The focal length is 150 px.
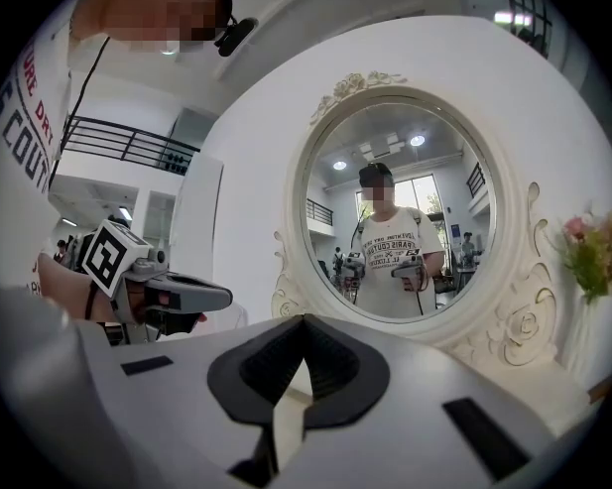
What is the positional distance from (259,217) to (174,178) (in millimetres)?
3293

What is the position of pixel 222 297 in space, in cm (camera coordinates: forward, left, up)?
(15.5, 9.6, -6.1)

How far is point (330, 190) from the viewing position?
0.399m

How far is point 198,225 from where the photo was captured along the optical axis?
909 mm

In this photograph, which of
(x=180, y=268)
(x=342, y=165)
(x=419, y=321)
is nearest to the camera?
(x=419, y=321)

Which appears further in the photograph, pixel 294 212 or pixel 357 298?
pixel 294 212

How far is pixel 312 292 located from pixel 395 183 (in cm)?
31.7

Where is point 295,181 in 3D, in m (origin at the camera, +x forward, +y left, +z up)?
(0.423, 0.032, 0.188)

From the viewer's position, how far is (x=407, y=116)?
10.40 inches

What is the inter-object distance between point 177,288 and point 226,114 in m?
2.488

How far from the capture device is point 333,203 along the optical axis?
0.391 m

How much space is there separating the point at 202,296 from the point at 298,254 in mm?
269

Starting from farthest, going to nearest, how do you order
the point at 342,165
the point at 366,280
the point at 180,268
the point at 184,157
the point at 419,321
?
the point at 184,157
the point at 180,268
the point at 342,165
the point at 366,280
the point at 419,321

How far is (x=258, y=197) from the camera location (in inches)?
23.89

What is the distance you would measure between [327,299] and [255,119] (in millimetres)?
1100

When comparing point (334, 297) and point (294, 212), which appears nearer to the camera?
point (334, 297)

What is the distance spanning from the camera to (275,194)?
1.718 feet

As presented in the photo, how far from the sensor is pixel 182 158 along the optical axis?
2578 millimetres

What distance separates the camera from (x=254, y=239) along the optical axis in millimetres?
600

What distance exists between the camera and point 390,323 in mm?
254

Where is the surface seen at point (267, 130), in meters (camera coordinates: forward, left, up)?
(0.638, 0.196, 0.580)

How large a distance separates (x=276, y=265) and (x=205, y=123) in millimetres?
5053

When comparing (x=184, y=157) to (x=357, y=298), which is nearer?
(x=357, y=298)
